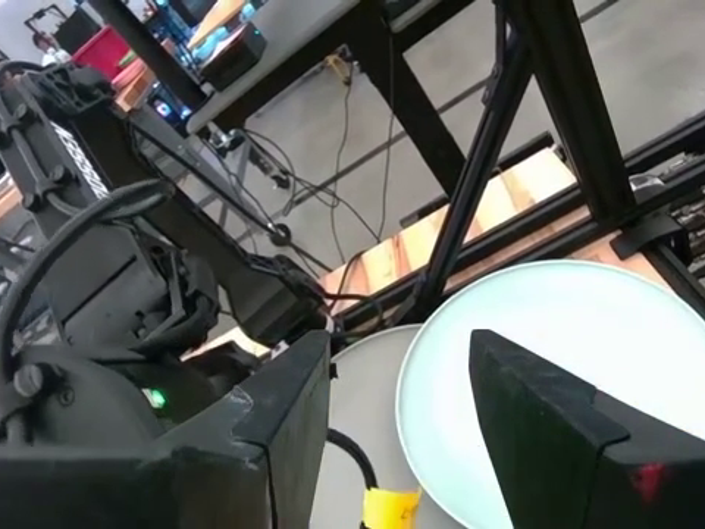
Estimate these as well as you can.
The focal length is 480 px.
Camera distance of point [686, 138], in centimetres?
I'd estimate 47.9 centimetres.
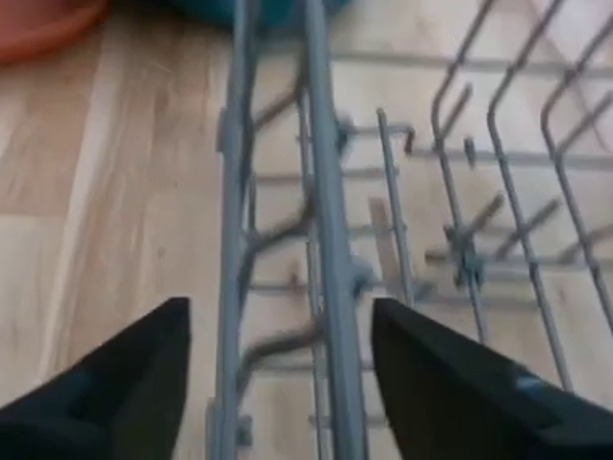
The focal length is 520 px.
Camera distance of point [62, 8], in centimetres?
I'd estimate 35.5 centimetres.
